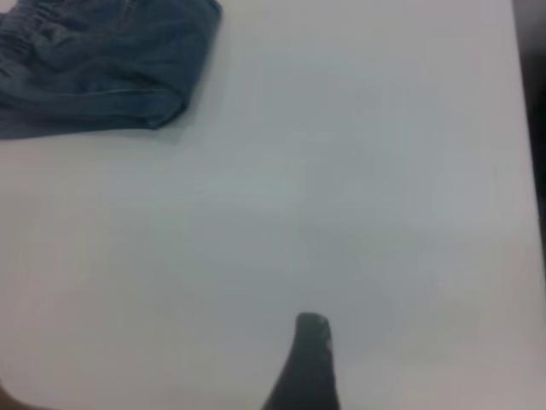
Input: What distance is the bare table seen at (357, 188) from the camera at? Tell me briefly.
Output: 19.7 inches, roughly.
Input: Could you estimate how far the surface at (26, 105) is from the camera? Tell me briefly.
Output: Around 20.3 inches.
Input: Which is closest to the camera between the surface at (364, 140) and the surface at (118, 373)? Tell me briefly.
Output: The surface at (118, 373) is in front.
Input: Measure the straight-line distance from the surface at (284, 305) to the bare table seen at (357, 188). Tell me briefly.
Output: ~5.5 inches
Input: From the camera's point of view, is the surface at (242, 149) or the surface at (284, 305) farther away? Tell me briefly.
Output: The surface at (242, 149), I'd say.
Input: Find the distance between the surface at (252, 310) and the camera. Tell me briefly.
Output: It's about 17.1 inches away.
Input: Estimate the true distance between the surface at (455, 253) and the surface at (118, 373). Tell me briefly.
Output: 11.9 inches
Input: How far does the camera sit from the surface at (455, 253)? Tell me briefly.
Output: Depth: 18.2 inches.
